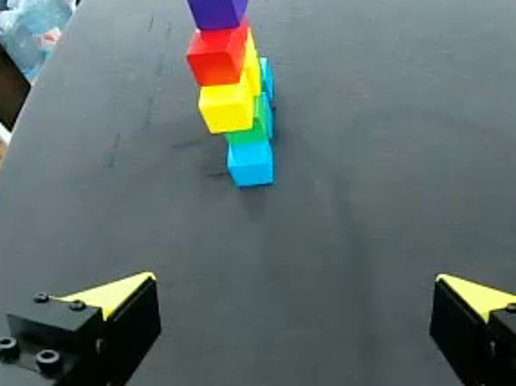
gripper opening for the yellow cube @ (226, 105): 4 centimetres
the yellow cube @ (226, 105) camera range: 25 centimetres
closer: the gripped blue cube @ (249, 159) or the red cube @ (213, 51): the red cube
